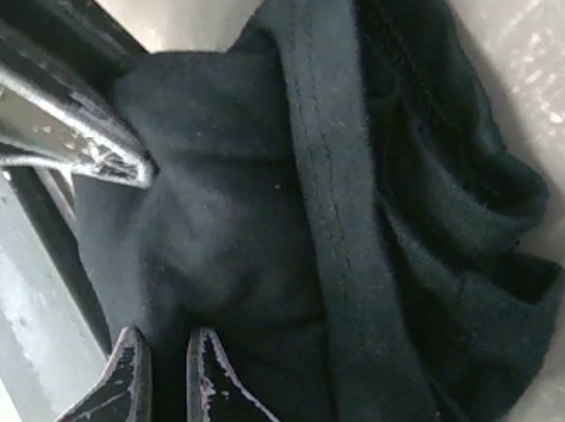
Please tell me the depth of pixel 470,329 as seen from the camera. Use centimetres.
approximately 12 cm
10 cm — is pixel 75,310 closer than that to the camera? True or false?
false
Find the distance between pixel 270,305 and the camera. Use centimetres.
approximately 13 cm
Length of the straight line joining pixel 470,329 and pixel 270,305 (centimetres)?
approximately 4 cm
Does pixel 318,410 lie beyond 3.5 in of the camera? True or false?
true
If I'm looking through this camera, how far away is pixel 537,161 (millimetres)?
approximately 123 mm
